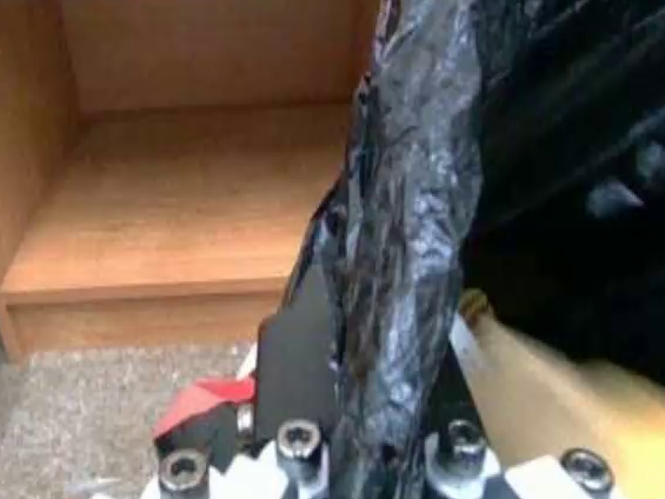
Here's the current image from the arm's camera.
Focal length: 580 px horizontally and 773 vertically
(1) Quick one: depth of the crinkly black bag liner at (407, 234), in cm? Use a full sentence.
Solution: Along the camera's viewing axis, the crinkly black bag liner at (407, 234) is 9 centimetres out.
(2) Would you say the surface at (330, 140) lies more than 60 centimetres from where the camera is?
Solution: yes
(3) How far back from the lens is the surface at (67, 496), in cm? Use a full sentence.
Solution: In this image, the depth of the surface at (67, 496) is roughly 46 centimetres.
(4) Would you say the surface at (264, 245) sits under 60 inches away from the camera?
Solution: yes
